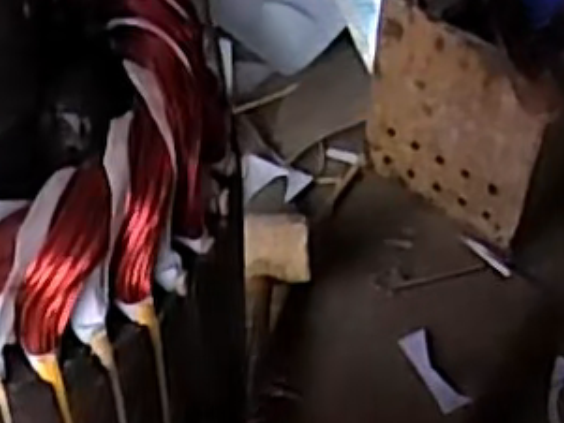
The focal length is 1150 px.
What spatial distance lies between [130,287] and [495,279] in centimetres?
77.1

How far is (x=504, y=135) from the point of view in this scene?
3.536 ft

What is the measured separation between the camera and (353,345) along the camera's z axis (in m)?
1.08

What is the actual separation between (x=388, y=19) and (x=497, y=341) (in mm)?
321

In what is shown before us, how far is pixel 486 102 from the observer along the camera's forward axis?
106.3 cm

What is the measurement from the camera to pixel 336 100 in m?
1.26

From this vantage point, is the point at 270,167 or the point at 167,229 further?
the point at 270,167

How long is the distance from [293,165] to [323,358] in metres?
0.25

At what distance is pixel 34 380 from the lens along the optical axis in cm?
40.3

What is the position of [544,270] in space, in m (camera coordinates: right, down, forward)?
(0.256, 0.058, 1.137)

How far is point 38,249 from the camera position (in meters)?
0.38

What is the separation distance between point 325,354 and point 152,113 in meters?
0.69

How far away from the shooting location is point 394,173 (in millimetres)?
1199

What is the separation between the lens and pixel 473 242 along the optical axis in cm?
116.8

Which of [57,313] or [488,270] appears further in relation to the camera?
[488,270]

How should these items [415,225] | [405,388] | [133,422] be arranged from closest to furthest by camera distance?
[133,422], [405,388], [415,225]

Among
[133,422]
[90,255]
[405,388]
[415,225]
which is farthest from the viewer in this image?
[415,225]

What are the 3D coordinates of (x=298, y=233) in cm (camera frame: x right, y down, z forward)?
(1.5, 2.1, 108.9)

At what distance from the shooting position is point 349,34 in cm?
128.2

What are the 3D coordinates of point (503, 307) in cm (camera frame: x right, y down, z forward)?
(21.3, 9.4, 112.0)

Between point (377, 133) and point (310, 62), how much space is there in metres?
0.14

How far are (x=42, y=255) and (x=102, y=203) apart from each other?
0.03 m

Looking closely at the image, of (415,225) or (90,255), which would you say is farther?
(415,225)
